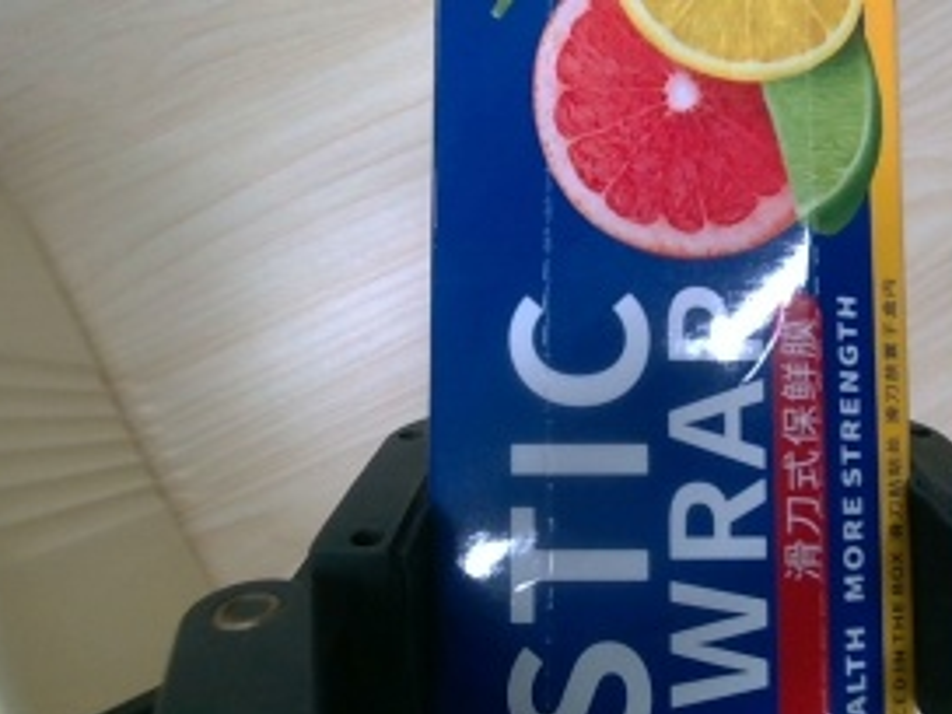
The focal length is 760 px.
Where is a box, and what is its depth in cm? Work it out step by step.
Location: (673, 670)
Edge pixels: (435, 420), (904, 420)
Span in the image = 904 − 435 = 469 px
Physical span ≈ 5.1 cm
Depth = focal length × physical span ÷ span in the image = 760 × 5.1 ÷ 469 = 8.3 cm
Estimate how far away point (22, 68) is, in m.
0.261
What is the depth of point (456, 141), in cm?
8.3
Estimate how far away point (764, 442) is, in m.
0.082
